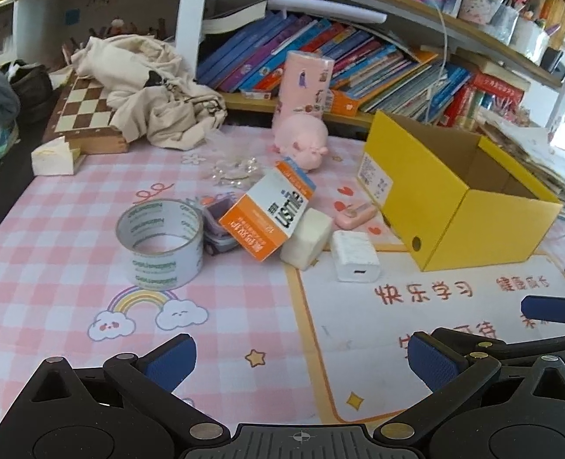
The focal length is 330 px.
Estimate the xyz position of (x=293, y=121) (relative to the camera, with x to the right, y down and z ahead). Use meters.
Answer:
(0.016, -0.168, 0.492)

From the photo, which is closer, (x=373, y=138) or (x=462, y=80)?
(x=373, y=138)

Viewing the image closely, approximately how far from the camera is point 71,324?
23.3 cm

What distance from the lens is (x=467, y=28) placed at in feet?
1.72

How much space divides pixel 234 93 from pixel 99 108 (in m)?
0.30

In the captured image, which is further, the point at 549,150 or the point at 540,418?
the point at 549,150

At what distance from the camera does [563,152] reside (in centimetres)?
106.2

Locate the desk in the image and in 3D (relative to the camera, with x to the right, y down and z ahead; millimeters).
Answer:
(53,288), at (-223, 51, 257)

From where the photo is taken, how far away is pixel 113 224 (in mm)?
340

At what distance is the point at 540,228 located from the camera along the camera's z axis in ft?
1.23

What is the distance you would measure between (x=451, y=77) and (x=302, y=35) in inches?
15.44

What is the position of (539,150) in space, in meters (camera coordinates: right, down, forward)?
(0.686, -0.234, 0.666)

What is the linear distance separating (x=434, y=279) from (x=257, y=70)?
0.54 metres

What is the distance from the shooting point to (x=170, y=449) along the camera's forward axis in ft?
0.17

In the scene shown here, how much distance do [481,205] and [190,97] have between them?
0.48 metres

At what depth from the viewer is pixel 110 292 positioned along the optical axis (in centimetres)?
26.8

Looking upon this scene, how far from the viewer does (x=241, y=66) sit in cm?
62.4
